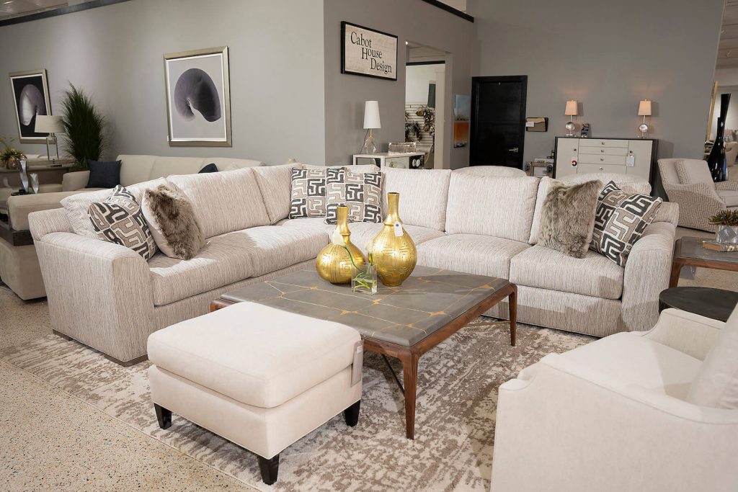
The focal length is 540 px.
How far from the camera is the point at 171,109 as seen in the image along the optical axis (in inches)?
250

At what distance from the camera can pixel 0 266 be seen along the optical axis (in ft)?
13.3

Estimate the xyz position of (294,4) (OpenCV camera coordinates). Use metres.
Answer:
(-0.73, -2.35, 5.24)

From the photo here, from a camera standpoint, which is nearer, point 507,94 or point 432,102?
point 507,94

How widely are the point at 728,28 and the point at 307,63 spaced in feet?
29.6

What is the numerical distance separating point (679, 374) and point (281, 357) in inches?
50.0

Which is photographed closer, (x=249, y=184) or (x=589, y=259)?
(x=589, y=259)

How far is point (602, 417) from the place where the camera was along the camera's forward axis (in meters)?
1.37

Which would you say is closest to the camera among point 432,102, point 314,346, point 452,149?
point 314,346

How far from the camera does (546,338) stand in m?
3.14

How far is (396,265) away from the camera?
2592 millimetres

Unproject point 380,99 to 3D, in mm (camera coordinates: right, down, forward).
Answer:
(135, -1664, 6133)

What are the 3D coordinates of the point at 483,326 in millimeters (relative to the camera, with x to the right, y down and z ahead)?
(711, 500, 3336)

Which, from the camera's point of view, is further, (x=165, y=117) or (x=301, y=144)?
(x=165, y=117)

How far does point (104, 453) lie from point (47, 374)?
2.99 feet

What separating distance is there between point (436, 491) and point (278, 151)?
441 cm

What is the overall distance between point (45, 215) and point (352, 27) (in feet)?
11.6

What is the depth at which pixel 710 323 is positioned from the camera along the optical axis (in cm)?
184

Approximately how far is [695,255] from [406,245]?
170 centimetres

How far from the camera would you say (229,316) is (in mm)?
2207

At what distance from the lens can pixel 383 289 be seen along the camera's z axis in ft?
8.72

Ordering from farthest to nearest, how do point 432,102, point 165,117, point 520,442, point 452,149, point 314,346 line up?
1. point 432,102
2. point 452,149
3. point 165,117
4. point 314,346
5. point 520,442

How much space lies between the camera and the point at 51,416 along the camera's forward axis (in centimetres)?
232
